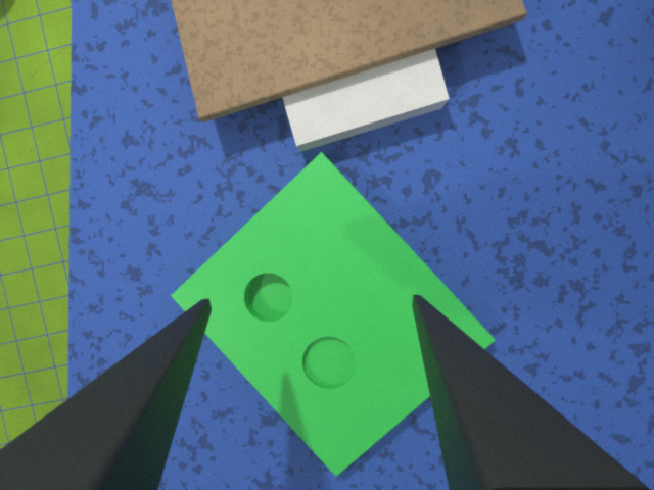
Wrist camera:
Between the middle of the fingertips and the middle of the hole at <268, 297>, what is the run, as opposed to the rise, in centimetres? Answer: Approximately 3 centimeters.
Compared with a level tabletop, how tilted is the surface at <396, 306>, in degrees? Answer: Approximately 0 degrees.
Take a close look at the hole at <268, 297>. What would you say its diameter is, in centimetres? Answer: Approximately 2 centimeters.
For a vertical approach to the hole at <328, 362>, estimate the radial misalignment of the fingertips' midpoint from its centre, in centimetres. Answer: Approximately 4 centimeters.
